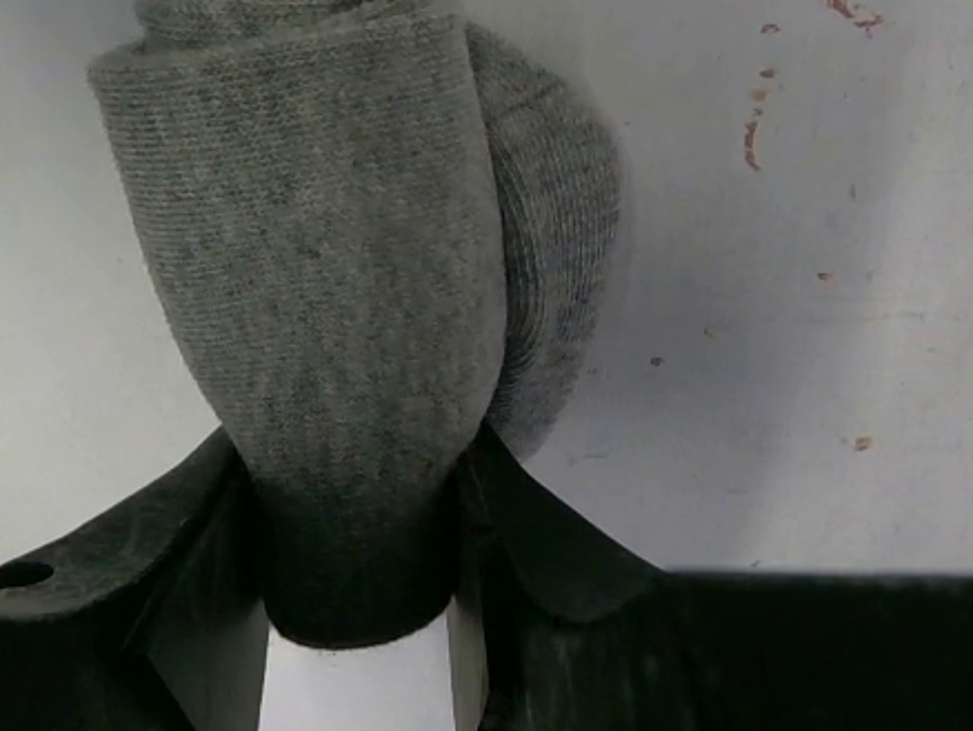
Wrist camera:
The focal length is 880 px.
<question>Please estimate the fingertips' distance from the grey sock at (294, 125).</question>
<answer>6.6 centimeters, roughly.</answer>
